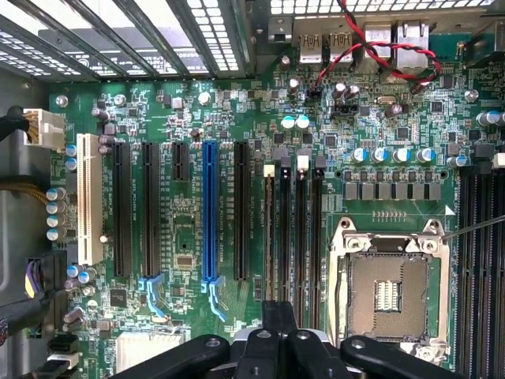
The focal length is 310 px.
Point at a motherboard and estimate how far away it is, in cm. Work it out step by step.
Pixel: (222, 197)
Endpoints: (51, 212), (459, 202)
Size in the image = sqrt((459 - 51)**2 + (212 - 202)**2) = 408 px
True size ~ 27.0 cm
Depth = focal length * true size / size in the image = 310 * 27.0 / 408 = 20.5 cm
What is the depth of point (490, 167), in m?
0.18
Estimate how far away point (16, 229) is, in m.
0.20
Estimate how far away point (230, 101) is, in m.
0.21
